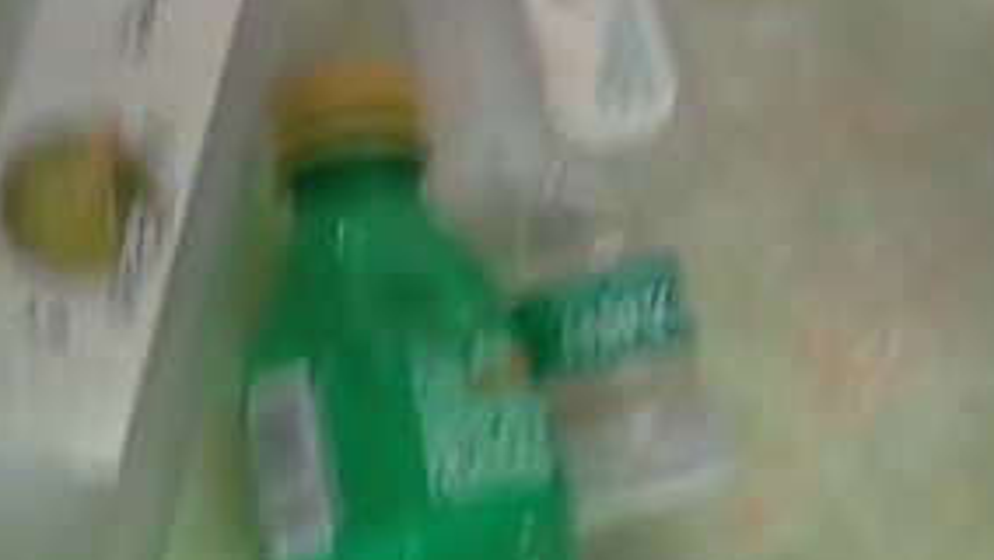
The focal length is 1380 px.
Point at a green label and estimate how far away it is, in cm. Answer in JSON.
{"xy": [617, 316], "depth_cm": 28.4}
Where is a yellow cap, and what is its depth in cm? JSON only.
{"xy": [344, 106], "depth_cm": 27.8}
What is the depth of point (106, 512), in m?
0.214
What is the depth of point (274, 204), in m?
0.305
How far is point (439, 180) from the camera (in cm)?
28.7
